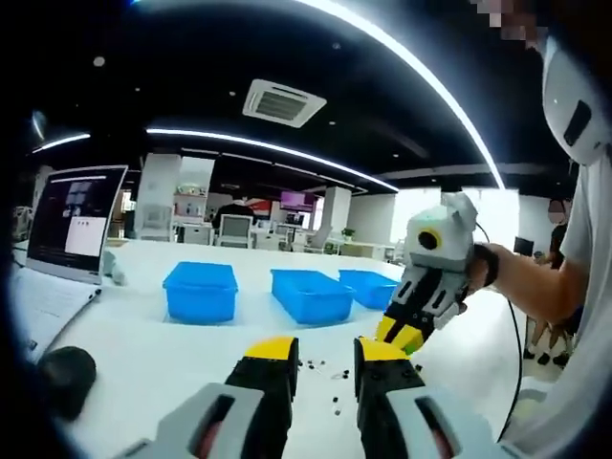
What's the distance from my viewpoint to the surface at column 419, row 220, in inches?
about 8 inches
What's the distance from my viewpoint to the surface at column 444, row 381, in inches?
about 7 inches
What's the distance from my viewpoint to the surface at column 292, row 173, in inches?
about 199 inches
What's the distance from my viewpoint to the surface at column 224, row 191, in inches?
about 181 inches
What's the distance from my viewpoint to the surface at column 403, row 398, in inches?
about 2 inches
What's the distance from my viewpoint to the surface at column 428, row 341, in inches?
about 11 inches
